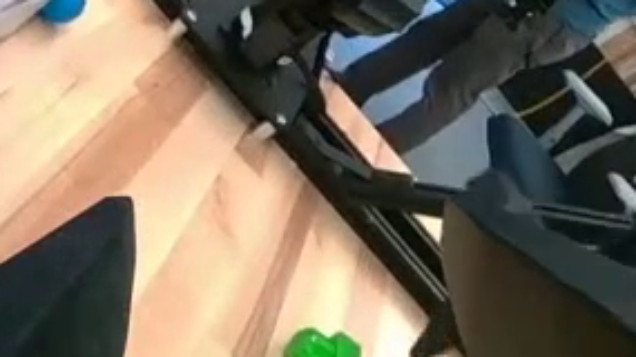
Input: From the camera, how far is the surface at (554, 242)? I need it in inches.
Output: 3.7 inches
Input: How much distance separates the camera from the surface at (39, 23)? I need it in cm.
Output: 43.3 centimeters
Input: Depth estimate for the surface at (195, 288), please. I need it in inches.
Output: 16.9 inches
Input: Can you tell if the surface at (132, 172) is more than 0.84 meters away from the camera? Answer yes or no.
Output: no
